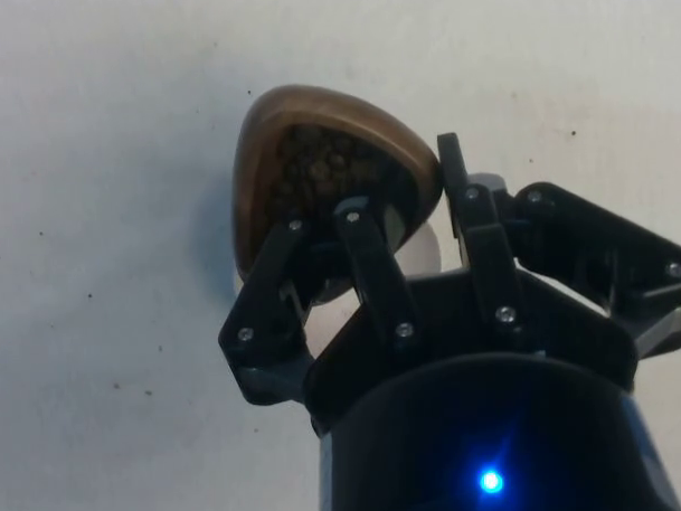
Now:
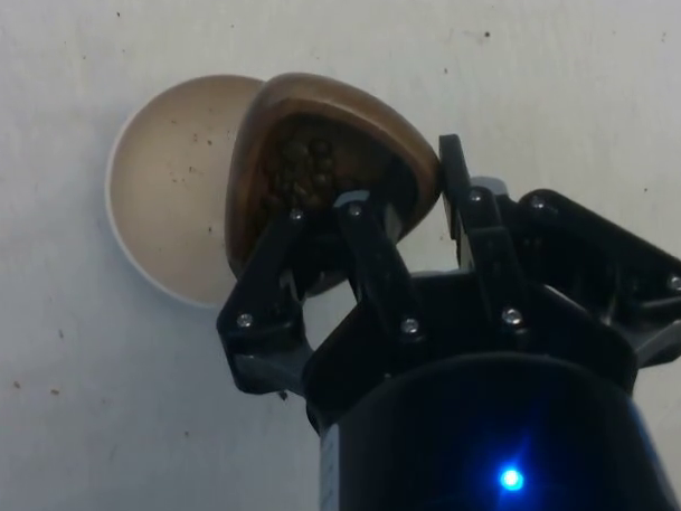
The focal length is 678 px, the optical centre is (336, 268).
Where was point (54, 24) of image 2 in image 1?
[187, 93]
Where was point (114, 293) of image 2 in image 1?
[210, 318]
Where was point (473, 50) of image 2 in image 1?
[559, 143]
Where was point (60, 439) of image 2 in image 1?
[149, 428]
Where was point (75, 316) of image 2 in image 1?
[174, 335]
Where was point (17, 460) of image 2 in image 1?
[109, 442]
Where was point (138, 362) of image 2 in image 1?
[223, 373]
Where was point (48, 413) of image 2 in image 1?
[141, 407]
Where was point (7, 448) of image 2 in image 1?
[101, 433]
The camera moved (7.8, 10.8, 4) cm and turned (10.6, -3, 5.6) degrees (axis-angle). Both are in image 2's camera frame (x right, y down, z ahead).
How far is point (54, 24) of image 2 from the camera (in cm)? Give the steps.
Match in image 1: (187, 93)
Lens distortion: small
Without the rotation = (187, 93) rotated by (-10.6, 3, -5.6) degrees = (218, 236)
Disparity in y = 236 - 24 = 212 px
Pixels from centre = 236 - 268 = -32 px
Depth = (focal length · move down - pixels from centre · move ahead) / disparity = (678 · 10.8 - (-32) · 4) / 212 = (7322.4 - (-128)) / 212 = 7450.4 / 212 = 35.1 cm
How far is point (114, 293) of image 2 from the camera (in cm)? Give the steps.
Match in image 1: (210, 318)
Lens distortion: small
Without the rotation = (210, 318) rotated by (-10.6, 3, -5.6) degrees = (255, 457)
Disparity in y = 457 - 293 = 164 px
Pixels from centre = 457 - 268 = 189 px
Depth = (focal length · move down - pixels from centre · move ahead) / disparity = (678 · 10.8 - 189 · 4) / 164 = (7322.4 - 756) / 164 = 6566.4 / 164 = 40.0 cm
